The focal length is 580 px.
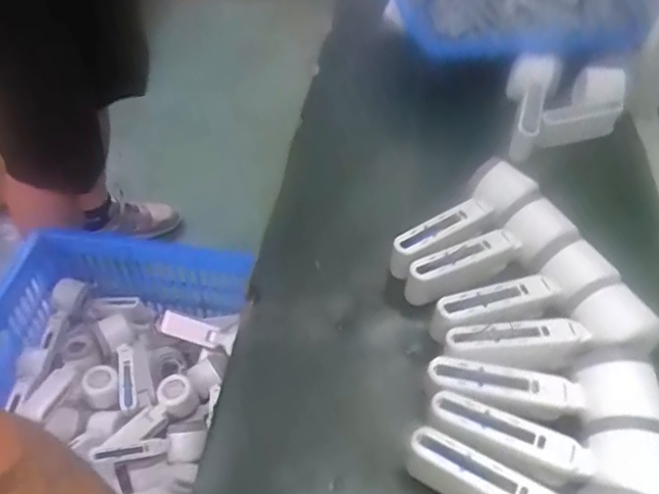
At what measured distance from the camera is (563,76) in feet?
2.22

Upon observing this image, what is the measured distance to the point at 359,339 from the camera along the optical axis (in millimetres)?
475

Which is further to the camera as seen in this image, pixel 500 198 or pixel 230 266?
pixel 230 266

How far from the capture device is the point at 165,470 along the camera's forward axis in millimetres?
809

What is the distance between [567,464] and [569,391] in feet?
0.17

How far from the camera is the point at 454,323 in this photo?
1.454 feet

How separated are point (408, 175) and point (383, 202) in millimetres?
46

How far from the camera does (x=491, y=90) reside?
0.71 metres

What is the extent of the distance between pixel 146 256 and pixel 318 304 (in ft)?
1.51

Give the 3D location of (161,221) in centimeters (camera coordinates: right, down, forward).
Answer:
(-35.6, -5.3, 122.8)

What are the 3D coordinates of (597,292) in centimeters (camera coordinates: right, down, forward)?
(20.9, 3.5, 45.1)

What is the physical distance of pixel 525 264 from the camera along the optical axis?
507 millimetres

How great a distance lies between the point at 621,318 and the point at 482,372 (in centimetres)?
11.8

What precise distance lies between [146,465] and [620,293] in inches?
25.80

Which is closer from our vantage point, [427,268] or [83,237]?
[427,268]

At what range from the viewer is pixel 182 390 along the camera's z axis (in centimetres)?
86.8

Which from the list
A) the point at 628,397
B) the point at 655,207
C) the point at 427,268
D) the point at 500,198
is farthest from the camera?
the point at 655,207

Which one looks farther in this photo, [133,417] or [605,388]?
[133,417]

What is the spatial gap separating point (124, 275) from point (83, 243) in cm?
8.6

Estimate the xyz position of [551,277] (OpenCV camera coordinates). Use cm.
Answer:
(18.1, 2.5, 47.2)

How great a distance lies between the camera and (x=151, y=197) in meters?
1.37

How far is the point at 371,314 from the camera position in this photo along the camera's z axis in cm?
49.2

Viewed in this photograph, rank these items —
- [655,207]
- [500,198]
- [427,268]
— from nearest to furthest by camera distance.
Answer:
[427,268]
[500,198]
[655,207]
